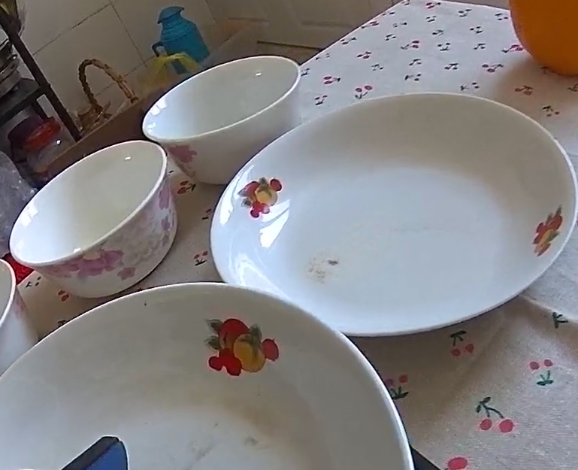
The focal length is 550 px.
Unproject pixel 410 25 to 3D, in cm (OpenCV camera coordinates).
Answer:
(11.1, -19.4, 48.0)

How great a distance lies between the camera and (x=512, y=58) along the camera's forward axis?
1.278 feet

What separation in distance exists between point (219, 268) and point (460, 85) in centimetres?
23.5

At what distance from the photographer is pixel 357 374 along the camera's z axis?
0.441ft

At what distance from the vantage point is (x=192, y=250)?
33.5 centimetres

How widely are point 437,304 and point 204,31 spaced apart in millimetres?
1846

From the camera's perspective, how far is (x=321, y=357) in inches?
5.78

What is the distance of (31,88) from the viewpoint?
1.368 m

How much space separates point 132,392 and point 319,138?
0.669 ft

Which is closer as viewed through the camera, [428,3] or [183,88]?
[183,88]

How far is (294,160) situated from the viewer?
1.081 ft

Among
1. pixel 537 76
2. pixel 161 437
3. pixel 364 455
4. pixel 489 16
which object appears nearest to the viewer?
pixel 364 455

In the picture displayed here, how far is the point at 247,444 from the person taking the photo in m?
0.155

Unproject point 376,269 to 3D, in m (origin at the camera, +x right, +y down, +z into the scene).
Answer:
(0.043, 0.016, 0.274)

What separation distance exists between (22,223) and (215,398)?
0.752 ft

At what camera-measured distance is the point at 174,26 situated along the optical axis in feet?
5.372

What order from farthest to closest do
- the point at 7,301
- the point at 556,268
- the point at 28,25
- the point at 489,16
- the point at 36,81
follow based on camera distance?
the point at 28,25 > the point at 36,81 > the point at 489,16 > the point at 7,301 > the point at 556,268

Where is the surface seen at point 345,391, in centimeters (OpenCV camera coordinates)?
(1.4, 3.9, 13.7)

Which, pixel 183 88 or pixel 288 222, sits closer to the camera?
pixel 288 222

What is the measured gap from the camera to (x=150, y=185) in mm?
341

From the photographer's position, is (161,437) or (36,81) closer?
(161,437)

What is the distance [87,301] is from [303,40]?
4.924ft

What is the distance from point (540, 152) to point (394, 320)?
0.374 ft
